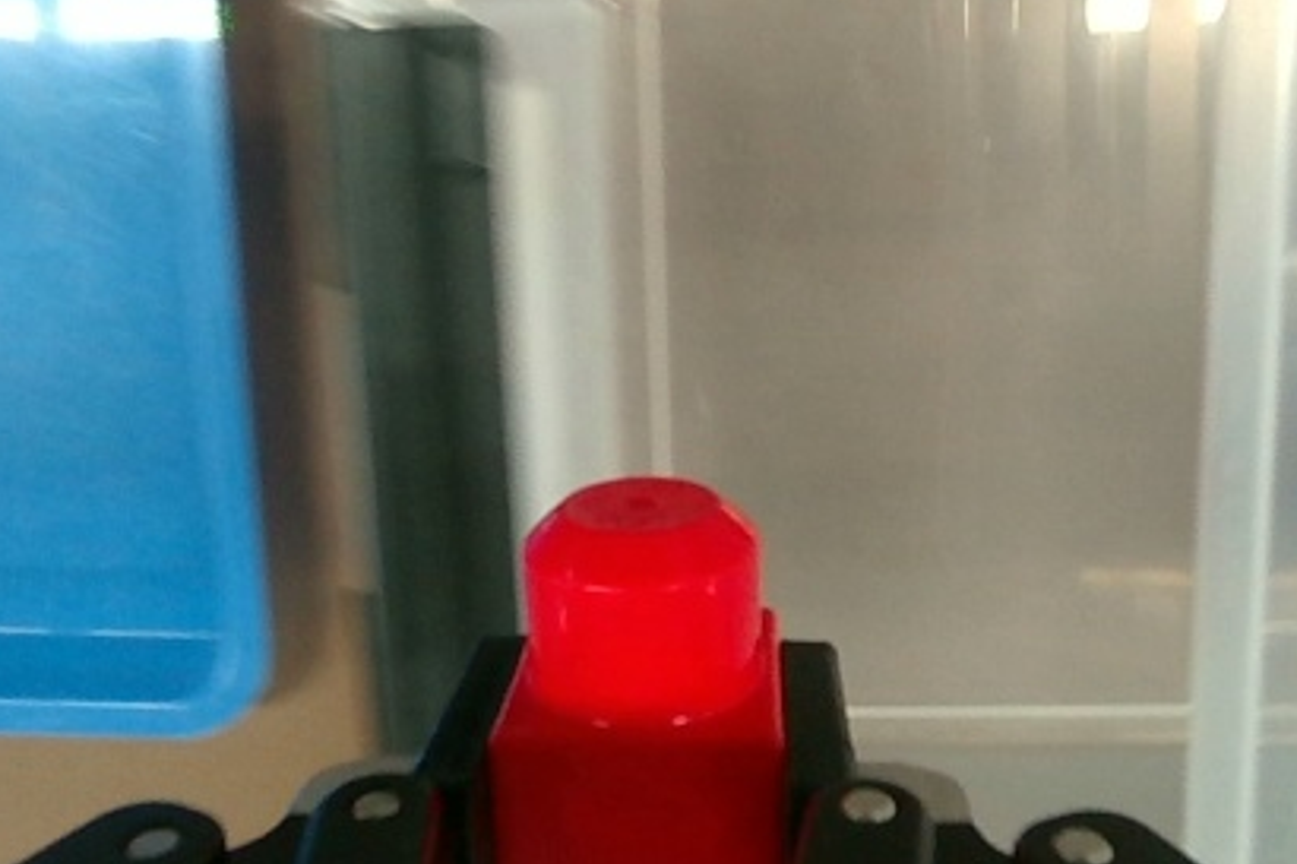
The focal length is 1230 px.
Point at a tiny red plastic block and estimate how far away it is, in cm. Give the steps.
Pixel: (637, 742)
Opposite edges: (491, 757), (782, 757)
Size in the image = 782 - 491 = 291 px
Actual size ≈ 3.0 cm
Distance = focal length * actual size / size in the image = 1230 * 3.0 / 291 = 12.7 cm
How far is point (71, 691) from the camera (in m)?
0.43
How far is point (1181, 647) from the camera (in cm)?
42.3
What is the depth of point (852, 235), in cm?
39.9
